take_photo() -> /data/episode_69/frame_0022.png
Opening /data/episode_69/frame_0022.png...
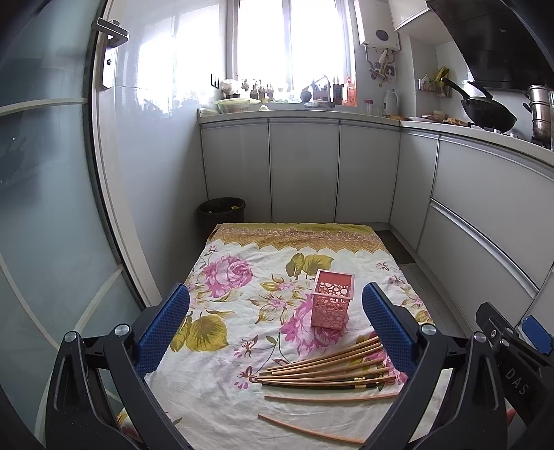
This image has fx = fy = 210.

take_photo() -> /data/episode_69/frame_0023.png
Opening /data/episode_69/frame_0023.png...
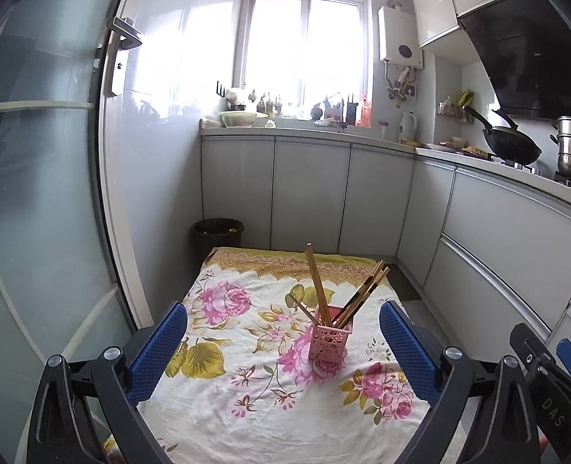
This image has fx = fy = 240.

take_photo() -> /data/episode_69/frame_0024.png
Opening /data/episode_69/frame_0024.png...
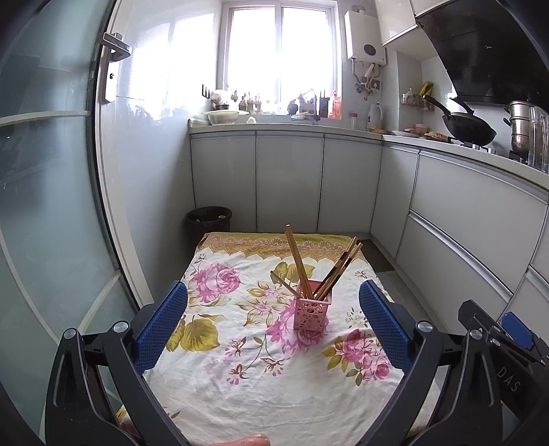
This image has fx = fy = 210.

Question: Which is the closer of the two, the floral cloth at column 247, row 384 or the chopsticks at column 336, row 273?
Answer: The floral cloth

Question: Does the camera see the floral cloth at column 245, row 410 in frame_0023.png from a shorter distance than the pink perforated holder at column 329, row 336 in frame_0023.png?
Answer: Yes

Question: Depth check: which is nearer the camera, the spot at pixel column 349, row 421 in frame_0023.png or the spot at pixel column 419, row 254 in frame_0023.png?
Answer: The spot at pixel column 349, row 421 in frame_0023.png

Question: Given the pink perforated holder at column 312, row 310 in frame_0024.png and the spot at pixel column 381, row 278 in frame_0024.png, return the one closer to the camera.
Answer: The pink perforated holder at column 312, row 310 in frame_0024.png

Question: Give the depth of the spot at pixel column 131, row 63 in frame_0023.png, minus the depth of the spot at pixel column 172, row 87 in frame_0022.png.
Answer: -28.9 cm

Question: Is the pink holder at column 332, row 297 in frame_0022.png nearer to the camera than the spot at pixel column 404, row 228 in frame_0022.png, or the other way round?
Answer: The pink holder at column 332, row 297 in frame_0022.png

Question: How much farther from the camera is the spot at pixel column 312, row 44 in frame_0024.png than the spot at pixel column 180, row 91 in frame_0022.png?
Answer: 61.4 cm

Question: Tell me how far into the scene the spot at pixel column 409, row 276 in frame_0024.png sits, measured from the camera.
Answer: About 94.5 cm

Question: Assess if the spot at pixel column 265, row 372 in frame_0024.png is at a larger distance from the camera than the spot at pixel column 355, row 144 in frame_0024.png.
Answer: No

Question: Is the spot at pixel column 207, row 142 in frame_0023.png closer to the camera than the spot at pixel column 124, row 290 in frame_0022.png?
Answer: No

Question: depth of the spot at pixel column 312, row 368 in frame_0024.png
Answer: About 34.9 cm

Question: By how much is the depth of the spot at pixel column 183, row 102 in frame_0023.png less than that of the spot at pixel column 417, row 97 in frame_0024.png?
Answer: 25.8 cm

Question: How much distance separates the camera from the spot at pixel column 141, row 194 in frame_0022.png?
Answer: About 61.6 cm

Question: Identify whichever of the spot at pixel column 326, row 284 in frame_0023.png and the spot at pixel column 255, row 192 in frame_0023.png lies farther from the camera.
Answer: The spot at pixel column 255, row 192 in frame_0023.png

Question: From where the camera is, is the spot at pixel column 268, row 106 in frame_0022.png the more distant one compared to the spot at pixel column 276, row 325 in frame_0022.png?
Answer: Yes

